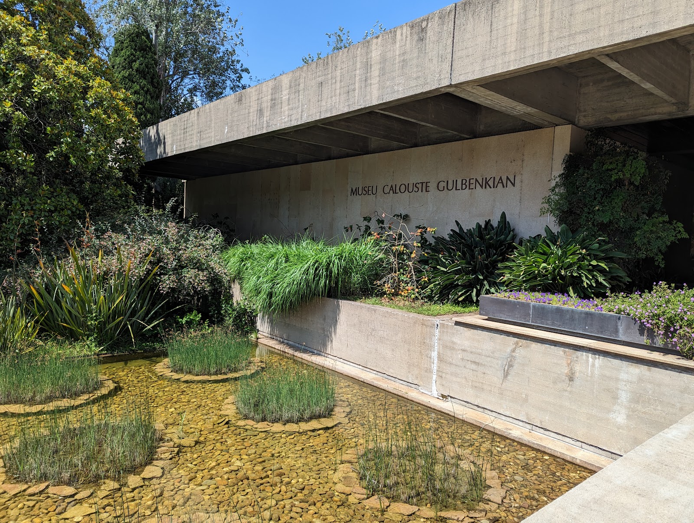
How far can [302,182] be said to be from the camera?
11406 millimetres

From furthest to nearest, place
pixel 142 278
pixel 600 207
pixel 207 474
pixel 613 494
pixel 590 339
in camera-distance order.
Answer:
pixel 142 278 → pixel 600 207 → pixel 590 339 → pixel 207 474 → pixel 613 494

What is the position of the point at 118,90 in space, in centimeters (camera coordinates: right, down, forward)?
(-443, -332, 950)

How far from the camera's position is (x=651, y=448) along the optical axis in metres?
2.42

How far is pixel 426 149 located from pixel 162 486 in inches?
263

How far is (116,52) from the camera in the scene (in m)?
17.4

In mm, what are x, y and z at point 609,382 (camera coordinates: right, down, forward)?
(2049, 946, 3834)

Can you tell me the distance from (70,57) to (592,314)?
28.7ft

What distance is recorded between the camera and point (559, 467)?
12.3ft

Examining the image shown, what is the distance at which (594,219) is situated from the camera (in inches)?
241

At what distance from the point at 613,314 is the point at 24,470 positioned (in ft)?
14.9

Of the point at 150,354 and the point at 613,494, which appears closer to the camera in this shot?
the point at 613,494

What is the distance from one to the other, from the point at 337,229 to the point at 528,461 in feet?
23.1

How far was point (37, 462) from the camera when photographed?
10.9 ft

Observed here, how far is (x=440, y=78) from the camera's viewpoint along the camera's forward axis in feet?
16.9

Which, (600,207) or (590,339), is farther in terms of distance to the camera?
(600,207)

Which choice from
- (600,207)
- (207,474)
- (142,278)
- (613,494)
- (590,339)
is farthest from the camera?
(142,278)

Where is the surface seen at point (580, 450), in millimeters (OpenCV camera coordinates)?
(1880, 1522, 3947)

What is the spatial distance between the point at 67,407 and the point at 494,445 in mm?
3887

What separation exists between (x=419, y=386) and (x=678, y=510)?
3.61 m

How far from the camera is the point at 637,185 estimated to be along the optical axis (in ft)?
20.5

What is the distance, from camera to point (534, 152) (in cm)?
680

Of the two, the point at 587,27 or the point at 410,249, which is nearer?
the point at 587,27
